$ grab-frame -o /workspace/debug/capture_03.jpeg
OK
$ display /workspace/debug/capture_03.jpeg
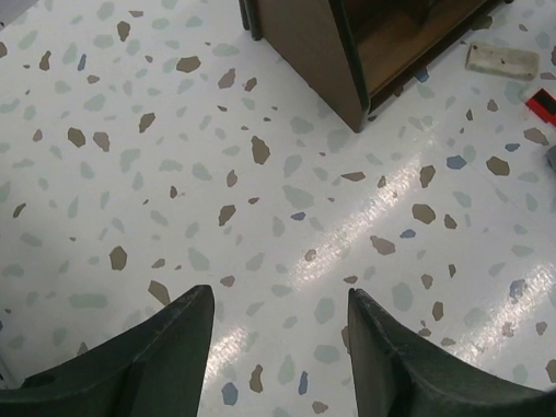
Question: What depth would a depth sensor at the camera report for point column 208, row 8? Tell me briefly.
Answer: Around 0.389 metres.

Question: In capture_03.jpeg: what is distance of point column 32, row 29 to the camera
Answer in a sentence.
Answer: I'd say 0.402 metres.

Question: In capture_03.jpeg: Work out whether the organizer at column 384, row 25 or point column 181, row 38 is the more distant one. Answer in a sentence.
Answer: Point column 181, row 38 is further.

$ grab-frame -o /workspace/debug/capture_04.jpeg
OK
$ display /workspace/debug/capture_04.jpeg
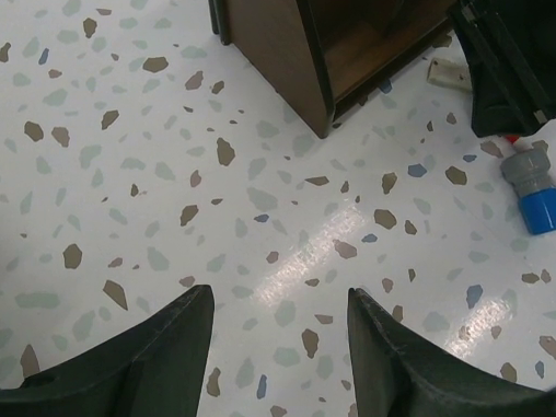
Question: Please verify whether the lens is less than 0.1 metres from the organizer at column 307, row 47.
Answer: no

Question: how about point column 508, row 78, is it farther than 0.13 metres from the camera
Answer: yes

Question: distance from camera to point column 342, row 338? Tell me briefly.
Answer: About 0.306 metres.

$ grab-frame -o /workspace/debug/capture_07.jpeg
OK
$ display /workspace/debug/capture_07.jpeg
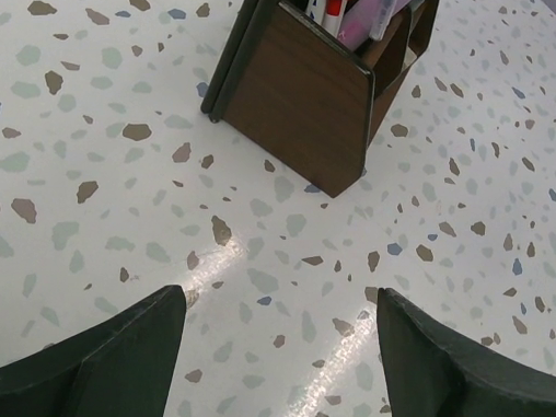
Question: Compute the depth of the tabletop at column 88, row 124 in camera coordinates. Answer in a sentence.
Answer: It's about 0.333 metres away.

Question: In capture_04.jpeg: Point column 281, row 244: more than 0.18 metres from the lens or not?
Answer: yes

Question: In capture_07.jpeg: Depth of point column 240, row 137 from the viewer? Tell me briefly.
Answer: About 0.371 metres.

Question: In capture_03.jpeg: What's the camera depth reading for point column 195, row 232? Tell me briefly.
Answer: Estimated at 0.339 metres.

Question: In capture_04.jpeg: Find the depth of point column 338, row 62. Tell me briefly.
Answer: Looks like 0.322 metres.

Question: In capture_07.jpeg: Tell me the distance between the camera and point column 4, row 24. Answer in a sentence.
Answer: The depth is 0.342 metres.

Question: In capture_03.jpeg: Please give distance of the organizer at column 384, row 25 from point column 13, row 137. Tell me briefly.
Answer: Roughly 0.318 metres in a straight line.

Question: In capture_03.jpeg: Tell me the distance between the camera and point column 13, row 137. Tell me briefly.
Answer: Depth: 0.376 metres.

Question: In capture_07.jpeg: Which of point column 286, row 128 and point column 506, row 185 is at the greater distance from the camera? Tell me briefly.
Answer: Looks like point column 506, row 185.

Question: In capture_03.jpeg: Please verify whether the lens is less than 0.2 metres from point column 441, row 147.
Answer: no

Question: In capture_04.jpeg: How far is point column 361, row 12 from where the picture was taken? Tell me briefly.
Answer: Looks like 0.327 metres.

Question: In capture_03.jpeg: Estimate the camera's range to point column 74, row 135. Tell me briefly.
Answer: Close to 0.371 metres.

